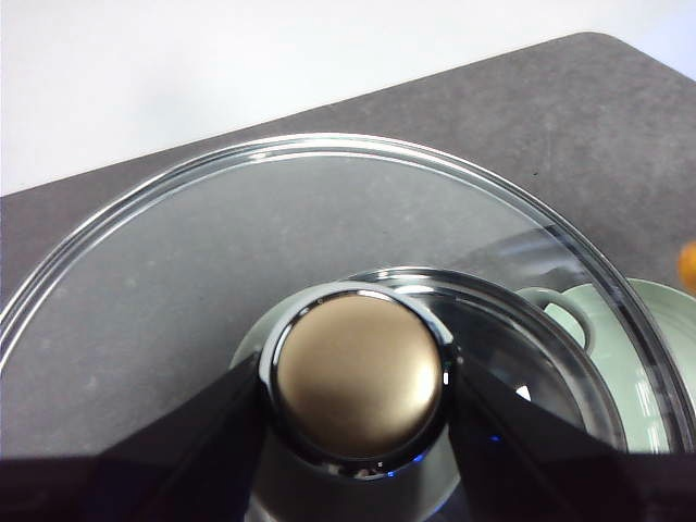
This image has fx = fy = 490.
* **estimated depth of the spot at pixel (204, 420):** 9 cm
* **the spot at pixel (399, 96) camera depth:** 84 cm
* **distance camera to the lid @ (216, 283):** 53 cm
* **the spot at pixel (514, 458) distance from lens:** 8 cm
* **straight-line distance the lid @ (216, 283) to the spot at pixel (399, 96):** 49 cm
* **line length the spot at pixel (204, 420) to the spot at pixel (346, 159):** 14 cm
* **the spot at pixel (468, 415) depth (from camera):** 10 cm
